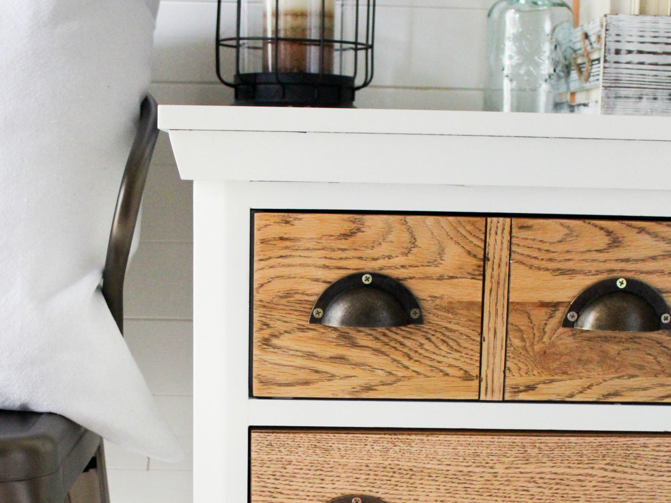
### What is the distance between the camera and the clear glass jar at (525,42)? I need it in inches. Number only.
50.9

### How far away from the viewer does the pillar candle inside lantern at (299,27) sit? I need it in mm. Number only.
1221

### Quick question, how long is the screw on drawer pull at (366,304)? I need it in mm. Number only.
78

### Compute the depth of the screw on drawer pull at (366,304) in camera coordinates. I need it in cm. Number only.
104.2

